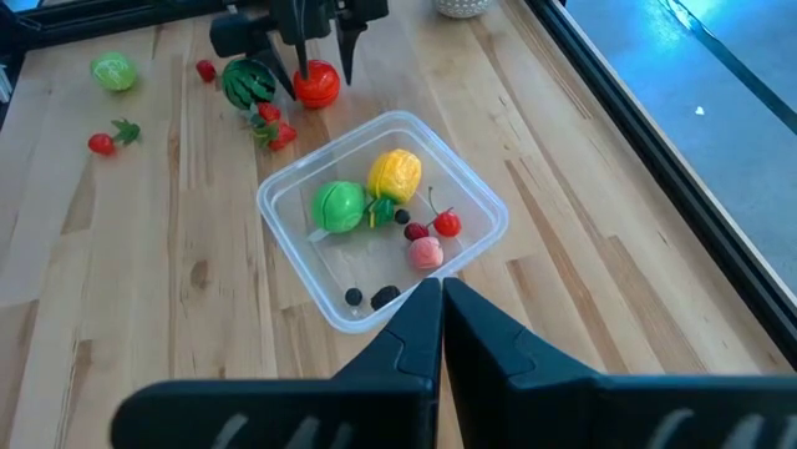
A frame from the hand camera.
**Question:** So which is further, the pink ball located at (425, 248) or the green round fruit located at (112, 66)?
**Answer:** The green round fruit

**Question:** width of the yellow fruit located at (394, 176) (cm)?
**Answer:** 4.7 cm

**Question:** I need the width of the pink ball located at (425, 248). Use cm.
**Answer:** 3.1 cm

